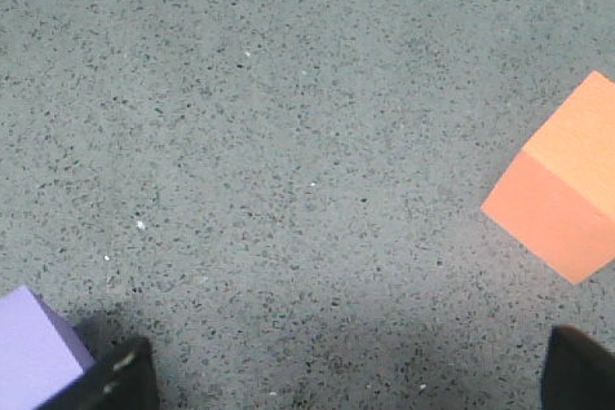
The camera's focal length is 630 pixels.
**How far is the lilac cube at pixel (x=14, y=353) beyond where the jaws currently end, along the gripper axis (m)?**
0.08 m along the approach axis.

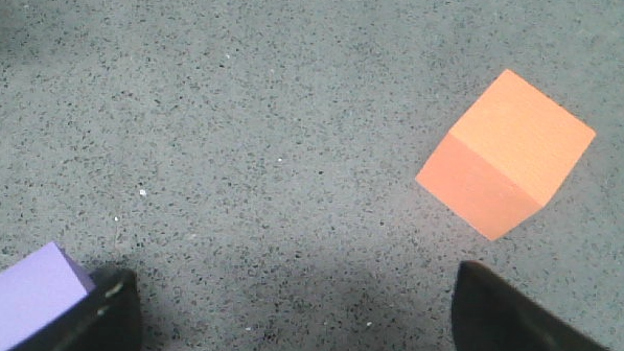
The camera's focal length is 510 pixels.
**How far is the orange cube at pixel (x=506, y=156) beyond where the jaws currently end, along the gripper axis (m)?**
0.16 m along the approach axis.

